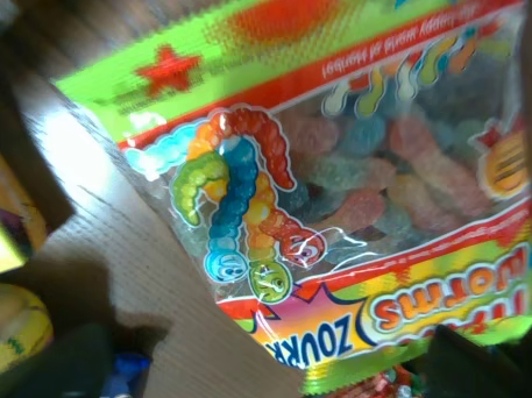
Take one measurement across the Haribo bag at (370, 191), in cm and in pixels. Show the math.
True span ≈ 14.2 cm
Opposite edges: (150, 202), (529, 184)
Span in pixels = sqrt((529 - 150)^2 + (202 - 184)^2) = 379 px
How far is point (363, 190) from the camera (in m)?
0.128
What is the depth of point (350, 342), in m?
0.149
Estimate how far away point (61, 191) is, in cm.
14.8
